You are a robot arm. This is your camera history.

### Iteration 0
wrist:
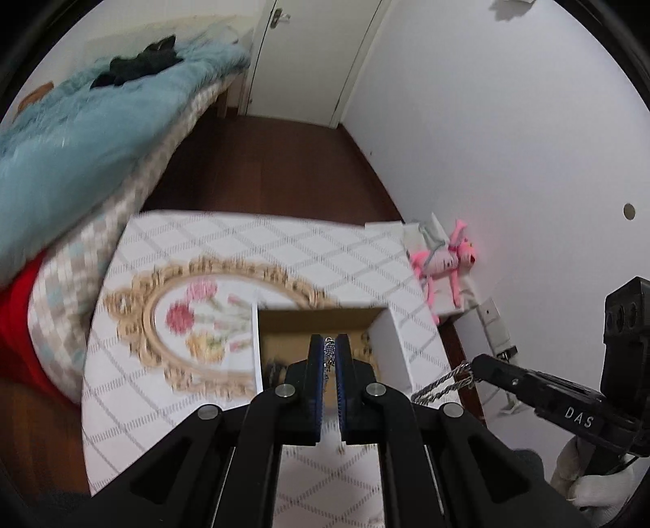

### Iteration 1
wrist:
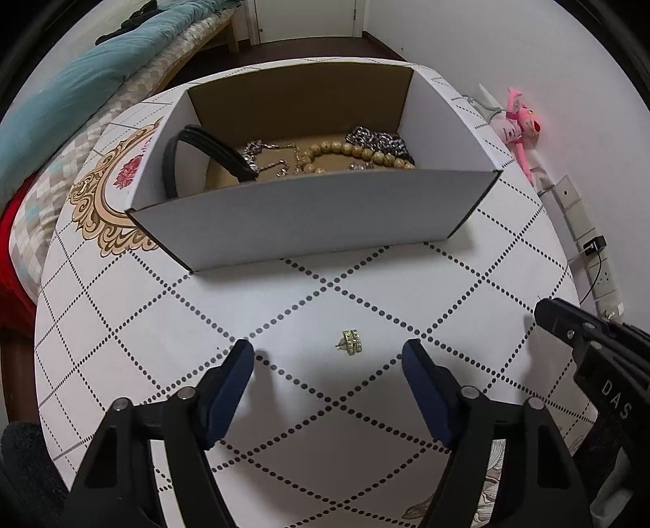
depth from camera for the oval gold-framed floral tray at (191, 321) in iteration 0 About 0.299 m.
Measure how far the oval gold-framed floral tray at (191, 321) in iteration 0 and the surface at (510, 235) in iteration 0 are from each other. approx 0.921 m
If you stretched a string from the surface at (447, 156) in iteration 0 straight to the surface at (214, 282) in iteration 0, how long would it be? approx 1.066 m
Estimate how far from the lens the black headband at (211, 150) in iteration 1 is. Roughly 0.115 m from the viewpoint.
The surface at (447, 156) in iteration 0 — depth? The camera is 0.933 m from the surface at (447, 156) in iteration 0.
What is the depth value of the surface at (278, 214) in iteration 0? Its depth is about 1.137 m.
